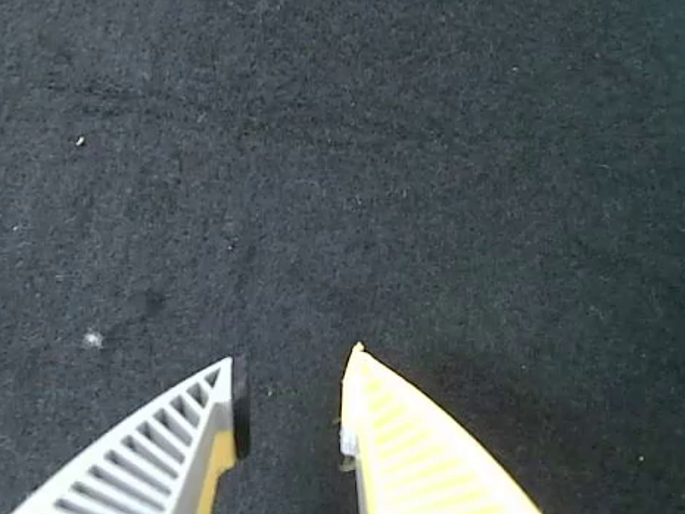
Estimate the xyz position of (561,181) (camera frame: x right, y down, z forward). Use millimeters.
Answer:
(56, -19, 178)

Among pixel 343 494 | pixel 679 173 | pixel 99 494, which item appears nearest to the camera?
pixel 99 494

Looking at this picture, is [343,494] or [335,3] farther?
[335,3]

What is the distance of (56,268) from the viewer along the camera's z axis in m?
0.166

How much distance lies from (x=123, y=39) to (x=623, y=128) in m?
0.140

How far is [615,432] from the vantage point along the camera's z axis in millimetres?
157

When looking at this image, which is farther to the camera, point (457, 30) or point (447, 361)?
point (457, 30)

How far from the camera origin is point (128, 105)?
0.184 metres

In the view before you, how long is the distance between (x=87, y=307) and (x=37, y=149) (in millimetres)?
49

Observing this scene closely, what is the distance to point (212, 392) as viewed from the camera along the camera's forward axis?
10.8 cm

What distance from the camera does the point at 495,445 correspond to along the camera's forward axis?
0.508 feet

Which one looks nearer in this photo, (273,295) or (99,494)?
(99,494)

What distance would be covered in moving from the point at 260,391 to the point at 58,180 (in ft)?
0.261

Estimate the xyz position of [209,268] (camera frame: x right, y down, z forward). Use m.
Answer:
(-0.034, 0.003, 0.168)

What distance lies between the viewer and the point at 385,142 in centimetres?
18.2

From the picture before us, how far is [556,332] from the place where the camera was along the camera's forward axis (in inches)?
6.49

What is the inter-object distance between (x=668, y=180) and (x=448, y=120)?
0.056 meters

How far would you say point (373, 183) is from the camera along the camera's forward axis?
0.582 feet

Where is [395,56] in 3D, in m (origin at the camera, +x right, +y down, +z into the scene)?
(0.015, -0.056, 0.191)

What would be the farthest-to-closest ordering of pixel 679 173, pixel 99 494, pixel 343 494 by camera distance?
pixel 679 173, pixel 343 494, pixel 99 494

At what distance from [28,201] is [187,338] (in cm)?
5.9

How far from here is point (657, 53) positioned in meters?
0.193

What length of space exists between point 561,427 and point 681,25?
0.387 feet
